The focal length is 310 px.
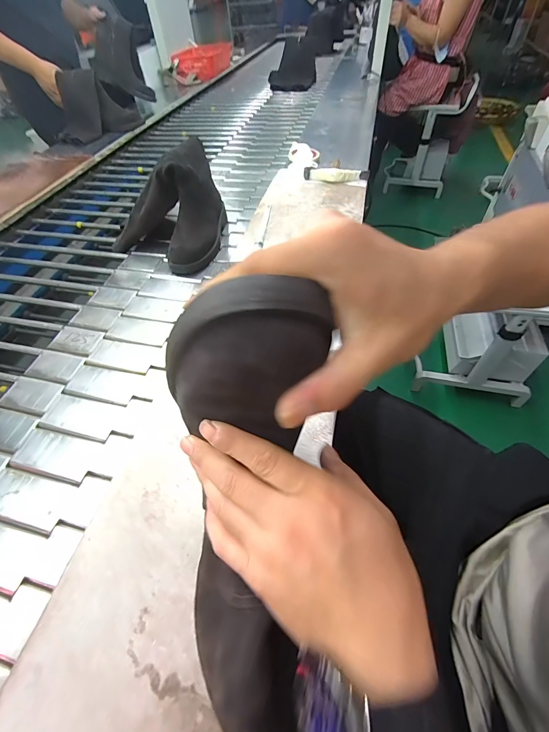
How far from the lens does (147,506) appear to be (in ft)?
1.159

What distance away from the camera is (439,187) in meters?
2.306

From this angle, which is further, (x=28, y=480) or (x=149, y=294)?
(x=149, y=294)

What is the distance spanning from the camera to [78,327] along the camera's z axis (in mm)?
625

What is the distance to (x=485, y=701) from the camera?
0.308 m

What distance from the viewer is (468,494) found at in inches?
17.87

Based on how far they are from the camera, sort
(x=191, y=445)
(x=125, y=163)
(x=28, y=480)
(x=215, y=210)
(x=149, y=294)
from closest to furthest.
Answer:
1. (x=191, y=445)
2. (x=28, y=480)
3. (x=149, y=294)
4. (x=215, y=210)
5. (x=125, y=163)

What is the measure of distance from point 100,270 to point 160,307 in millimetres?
233

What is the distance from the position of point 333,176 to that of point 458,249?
76.0 centimetres

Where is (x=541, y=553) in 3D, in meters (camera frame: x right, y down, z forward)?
(0.259, 0.182, 0.303)

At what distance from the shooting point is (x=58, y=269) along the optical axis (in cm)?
76.5

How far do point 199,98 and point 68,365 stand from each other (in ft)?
5.993

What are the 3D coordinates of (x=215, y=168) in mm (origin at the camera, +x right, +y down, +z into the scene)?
(-205, -689, 1091)

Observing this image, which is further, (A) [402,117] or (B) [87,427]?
(A) [402,117]

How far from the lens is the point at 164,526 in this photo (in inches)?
13.44

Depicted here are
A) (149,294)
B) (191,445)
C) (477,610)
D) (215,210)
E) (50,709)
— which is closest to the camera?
(191,445)

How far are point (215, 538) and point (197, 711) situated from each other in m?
0.173

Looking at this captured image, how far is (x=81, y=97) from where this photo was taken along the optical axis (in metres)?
1.150

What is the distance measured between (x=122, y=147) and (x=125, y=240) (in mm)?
812

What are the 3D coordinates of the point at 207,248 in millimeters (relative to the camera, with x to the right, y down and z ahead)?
(-149, -262, 696)

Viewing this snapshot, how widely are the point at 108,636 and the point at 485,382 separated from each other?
4.257 feet

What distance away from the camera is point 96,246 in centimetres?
82.0

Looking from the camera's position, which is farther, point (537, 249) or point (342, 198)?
point (342, 198)
